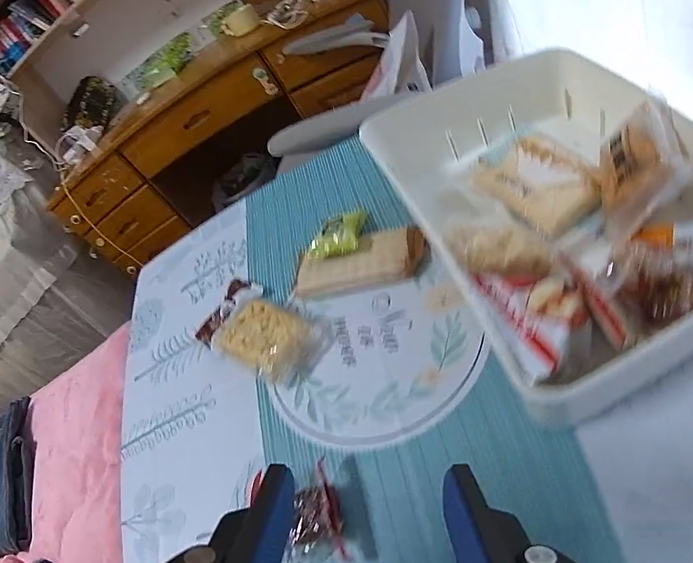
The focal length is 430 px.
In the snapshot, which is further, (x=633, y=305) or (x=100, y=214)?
(x=100, y=214)

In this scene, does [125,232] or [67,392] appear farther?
[125,232]

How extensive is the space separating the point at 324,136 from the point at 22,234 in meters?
1.217

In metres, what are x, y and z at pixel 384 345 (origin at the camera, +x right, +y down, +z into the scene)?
(0.031, 0.053, 0.347)

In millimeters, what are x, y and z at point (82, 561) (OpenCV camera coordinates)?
(-474, 451, 516)

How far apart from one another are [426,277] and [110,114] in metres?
1.582

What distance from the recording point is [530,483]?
233mm

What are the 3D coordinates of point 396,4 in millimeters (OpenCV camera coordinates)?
(97, -629, 806)

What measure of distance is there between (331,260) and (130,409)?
29.9 centimetres

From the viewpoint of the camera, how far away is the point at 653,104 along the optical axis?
0.855 ft

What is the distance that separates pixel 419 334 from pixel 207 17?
158.0cm

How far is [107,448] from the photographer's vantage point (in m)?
0.622

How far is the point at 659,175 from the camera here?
239 millimetres

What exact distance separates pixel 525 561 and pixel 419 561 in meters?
0.210

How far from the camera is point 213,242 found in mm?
565

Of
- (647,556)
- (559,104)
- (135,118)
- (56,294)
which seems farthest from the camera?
(56,294)

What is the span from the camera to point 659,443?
0.681 feet

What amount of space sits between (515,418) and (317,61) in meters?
1.075

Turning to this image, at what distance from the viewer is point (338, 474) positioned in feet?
0.968

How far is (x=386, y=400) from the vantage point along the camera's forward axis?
0.316m

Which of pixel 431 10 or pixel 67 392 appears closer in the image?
pixel 431 10

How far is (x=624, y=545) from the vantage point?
18.0 centimetres

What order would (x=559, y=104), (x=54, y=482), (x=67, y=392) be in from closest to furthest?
(x=559, y=104)
(x=54, y=482)
(x=67, y=392)
